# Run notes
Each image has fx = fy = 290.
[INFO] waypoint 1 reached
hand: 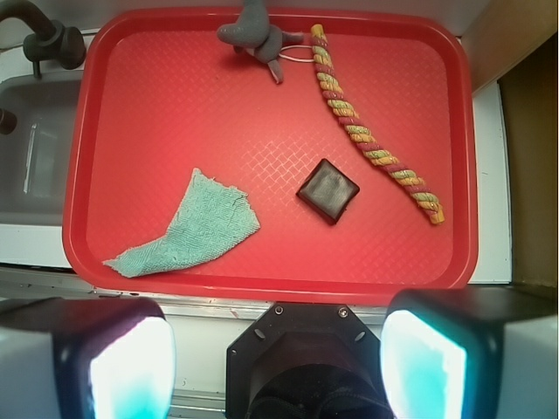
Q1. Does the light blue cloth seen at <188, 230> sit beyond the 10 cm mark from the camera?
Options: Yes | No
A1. Yes

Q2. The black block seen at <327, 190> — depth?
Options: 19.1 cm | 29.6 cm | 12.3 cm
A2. 29.6 cm

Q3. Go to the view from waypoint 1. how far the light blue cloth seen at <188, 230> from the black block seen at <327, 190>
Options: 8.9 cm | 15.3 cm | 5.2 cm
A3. 15.3 cm

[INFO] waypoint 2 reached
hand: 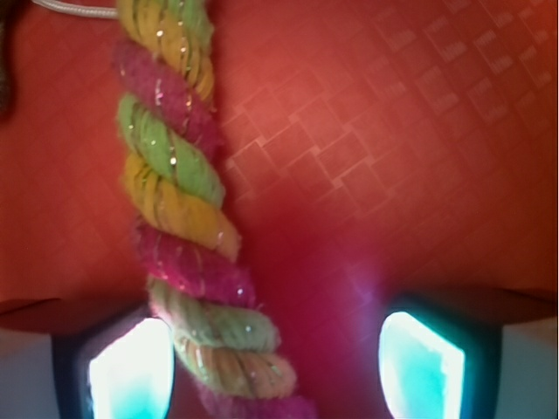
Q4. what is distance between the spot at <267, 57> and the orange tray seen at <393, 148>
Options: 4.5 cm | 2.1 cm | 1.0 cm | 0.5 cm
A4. 4.5 cm

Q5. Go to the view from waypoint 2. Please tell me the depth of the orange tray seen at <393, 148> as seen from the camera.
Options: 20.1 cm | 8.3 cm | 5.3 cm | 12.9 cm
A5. 8.3 cm

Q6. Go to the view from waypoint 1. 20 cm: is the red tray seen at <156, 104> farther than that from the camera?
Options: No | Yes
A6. Yes

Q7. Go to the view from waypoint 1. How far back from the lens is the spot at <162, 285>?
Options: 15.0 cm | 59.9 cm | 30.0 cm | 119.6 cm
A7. 30.0 cm

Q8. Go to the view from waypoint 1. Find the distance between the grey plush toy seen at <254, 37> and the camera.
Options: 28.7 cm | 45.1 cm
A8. 28.7 cm

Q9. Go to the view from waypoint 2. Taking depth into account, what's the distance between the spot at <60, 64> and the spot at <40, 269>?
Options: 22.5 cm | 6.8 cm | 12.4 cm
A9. 6.8 cm

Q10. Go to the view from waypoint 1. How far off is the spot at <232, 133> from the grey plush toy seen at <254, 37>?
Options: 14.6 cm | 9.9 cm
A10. 9.9 cm

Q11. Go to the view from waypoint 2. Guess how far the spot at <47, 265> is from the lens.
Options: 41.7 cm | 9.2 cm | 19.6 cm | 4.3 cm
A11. 9.2 cm

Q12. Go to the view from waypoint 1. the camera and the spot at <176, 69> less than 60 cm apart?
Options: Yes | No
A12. Yes

